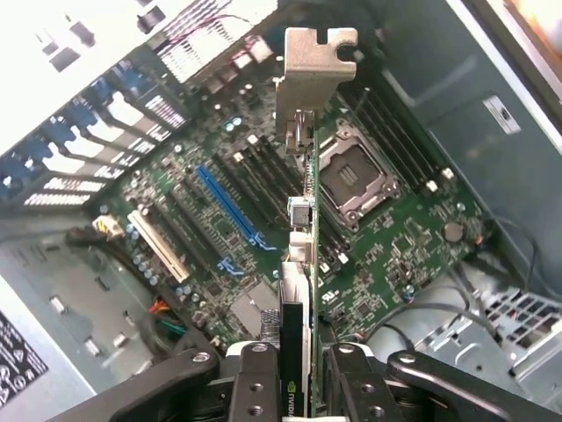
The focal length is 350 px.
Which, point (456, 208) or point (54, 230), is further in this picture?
point (456, 208)

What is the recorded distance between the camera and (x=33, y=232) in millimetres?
269

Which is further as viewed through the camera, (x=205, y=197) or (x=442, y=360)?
(x=205, y=197)

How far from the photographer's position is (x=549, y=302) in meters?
0.32

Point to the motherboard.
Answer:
(399, 232)

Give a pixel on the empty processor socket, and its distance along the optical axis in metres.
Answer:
[350, 180], 0.357 metres

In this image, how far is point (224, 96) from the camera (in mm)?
350

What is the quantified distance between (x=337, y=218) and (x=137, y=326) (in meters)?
0.21

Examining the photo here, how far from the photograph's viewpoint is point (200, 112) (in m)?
0.35

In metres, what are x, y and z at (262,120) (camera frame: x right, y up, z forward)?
(-0.019, 0.097, 0.356)

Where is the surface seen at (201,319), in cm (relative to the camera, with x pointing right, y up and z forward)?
(-8.2, -10.8, 35.8)

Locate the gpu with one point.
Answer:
(300, 265)

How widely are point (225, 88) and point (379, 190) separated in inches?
7.39

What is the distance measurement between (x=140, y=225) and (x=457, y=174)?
0.33 m

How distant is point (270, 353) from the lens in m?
0.10

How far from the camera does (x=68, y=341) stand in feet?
0.75

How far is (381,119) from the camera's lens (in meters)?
0.35

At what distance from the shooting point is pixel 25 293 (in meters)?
0.22

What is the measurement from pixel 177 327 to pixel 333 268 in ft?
0.54

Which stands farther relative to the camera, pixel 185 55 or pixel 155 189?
pixel 155 189
